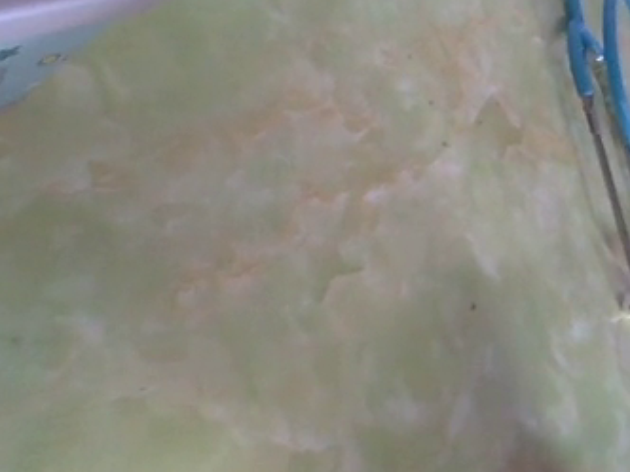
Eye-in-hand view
From the camera's point of view, is the surface at (600, 167) or the surface at (407, 425) farther away? the surface at (600, 167)
Would you say the surface at (452, 463) or the surface at (73, 71) is farther from the camera? the surface at (452, 463)
Judging by depth only, is the surface at (33, 273) nearer to the viewer than the surface at (494, 63)? Return a boolean. true
what is distance of the surface at (302, 300) to the camera
(in mm) 243 mm
Tell me the distance between the surface at (302, 300) and the surface at (33, 273). (in mm) 91 mm
